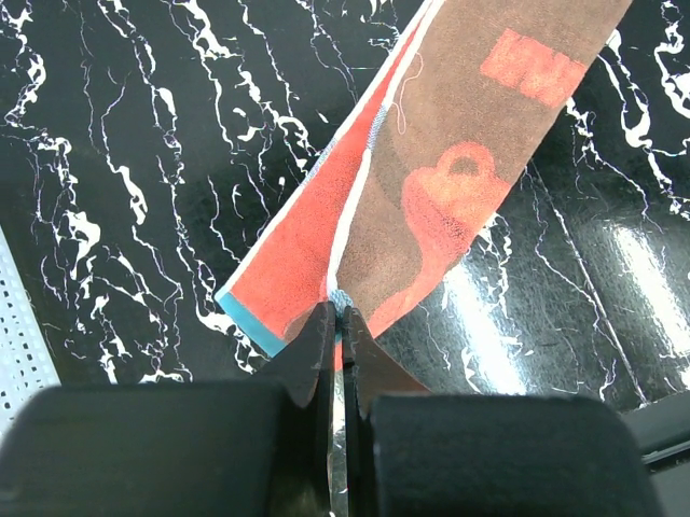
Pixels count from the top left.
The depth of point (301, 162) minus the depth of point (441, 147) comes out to 0.06 m.
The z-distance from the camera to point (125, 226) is 0.34 m.
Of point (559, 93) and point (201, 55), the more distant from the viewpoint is point (201, 55).
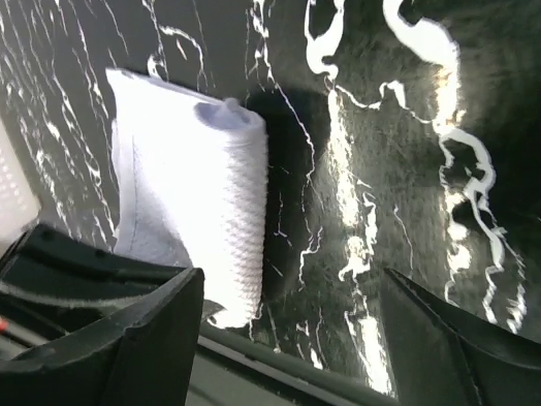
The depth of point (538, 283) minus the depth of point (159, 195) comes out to -0.14 m.
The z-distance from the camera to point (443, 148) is 0.15 m.
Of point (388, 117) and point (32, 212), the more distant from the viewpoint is point (32, 212).
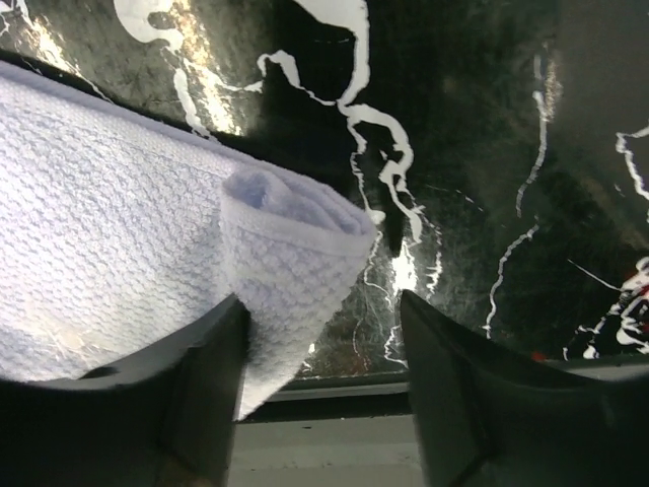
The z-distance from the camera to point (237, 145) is 0.13 m.
